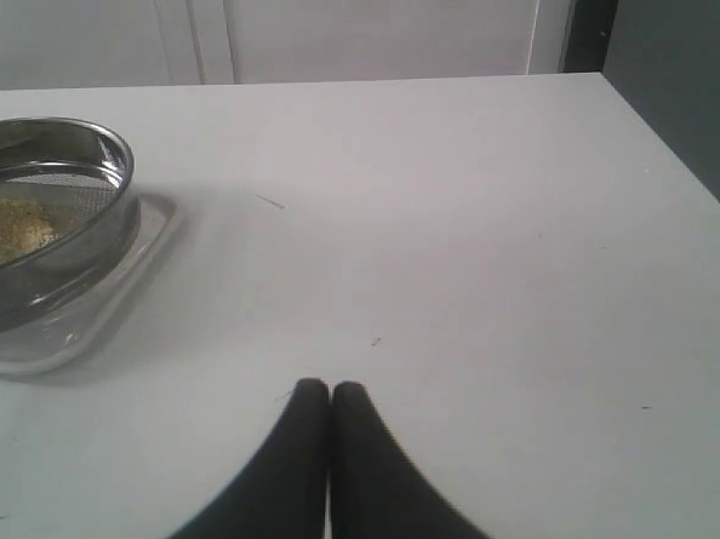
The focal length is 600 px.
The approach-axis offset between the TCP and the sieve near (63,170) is 39.0 cm.
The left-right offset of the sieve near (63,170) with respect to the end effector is 21.3 cm to the left.
